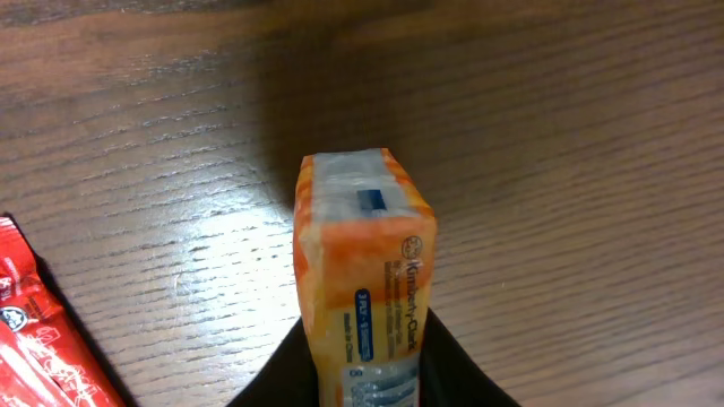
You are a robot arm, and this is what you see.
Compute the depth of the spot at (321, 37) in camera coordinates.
~95 mm
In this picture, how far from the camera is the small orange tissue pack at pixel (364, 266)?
~62 mm
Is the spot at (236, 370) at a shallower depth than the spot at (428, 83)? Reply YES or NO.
NO
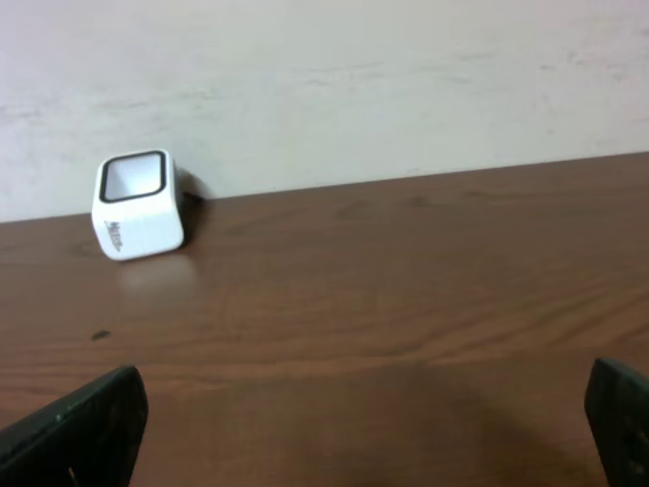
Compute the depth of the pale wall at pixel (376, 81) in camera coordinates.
~542 mm
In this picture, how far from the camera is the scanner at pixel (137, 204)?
~484 mm
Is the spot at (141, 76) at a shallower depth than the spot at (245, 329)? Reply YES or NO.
NO
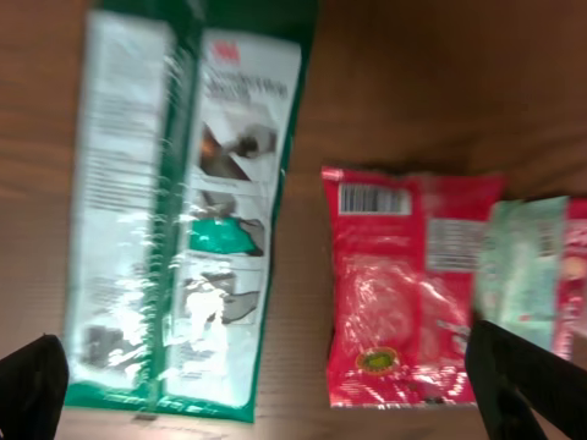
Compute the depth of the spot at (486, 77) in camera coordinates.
~282 mm
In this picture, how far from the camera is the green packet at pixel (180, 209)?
~241 mm
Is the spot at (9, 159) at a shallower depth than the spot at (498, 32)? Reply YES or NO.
YES
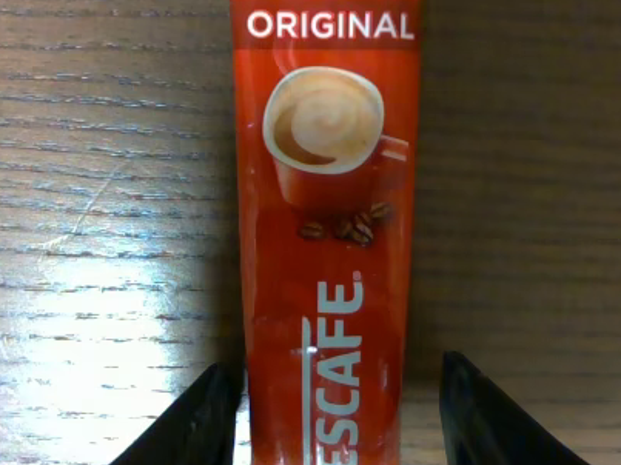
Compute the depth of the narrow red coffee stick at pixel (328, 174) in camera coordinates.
~74 mm
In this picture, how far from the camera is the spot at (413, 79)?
~73 mm
